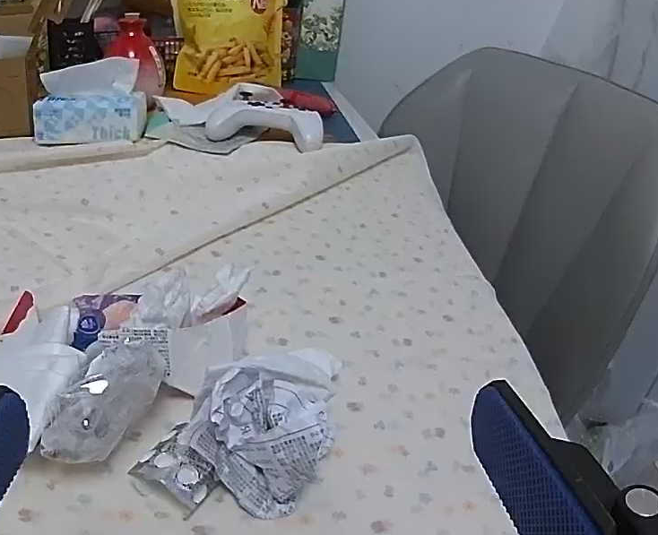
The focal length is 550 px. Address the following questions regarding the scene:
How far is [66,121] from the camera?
0.612 metres

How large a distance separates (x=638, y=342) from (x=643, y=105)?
2.462 ft

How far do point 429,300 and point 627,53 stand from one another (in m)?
1.047

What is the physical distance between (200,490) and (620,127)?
2.165 feet

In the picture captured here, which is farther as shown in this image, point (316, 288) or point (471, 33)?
point (471, 33)

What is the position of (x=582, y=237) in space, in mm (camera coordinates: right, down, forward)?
(335, -34, 672)

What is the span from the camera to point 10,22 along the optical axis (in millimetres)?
615

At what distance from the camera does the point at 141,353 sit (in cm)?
25.9

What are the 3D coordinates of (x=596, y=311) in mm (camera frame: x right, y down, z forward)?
(326, 56, 612)

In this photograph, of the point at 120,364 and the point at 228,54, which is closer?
the point at 120,364

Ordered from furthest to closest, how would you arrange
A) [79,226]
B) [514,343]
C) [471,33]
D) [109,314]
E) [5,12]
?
[471,33]
[5,12]
[79,226]
[514,343]
[109,314]

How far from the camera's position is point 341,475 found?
0.290 m

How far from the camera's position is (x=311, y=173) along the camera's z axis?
582 mm

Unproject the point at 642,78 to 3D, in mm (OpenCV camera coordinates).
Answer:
(729, -408, 1057)

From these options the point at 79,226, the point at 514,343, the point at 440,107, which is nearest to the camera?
the point at 514,343

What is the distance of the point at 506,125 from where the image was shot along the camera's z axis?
0.774 metres

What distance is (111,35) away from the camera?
0.905 metres

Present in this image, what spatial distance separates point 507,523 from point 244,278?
0.255 m

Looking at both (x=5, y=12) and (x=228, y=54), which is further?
(x=228, y=54)

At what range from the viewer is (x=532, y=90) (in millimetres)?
755

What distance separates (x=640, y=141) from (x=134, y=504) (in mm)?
671

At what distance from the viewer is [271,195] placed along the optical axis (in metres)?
0.536

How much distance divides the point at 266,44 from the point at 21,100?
1.445 ft
